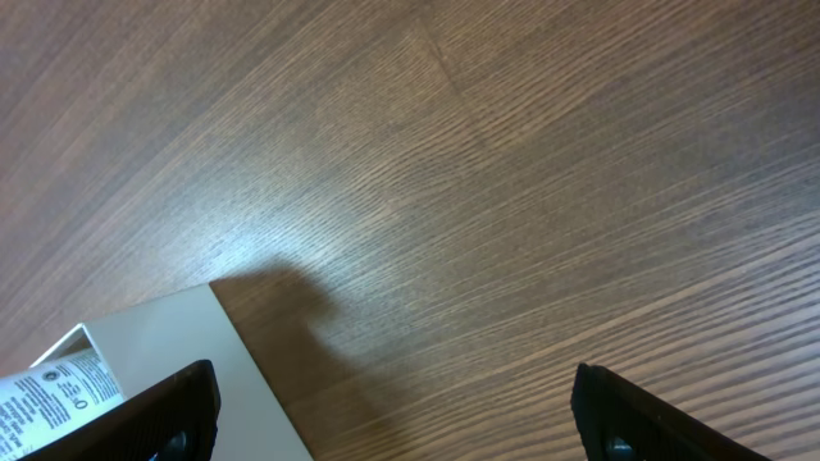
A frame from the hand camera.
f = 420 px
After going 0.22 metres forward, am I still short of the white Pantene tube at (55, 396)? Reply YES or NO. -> NO.
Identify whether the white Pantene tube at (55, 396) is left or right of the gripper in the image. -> Left.
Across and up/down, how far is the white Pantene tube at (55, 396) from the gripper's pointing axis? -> 0.205 metres left / 0.117 metres down.
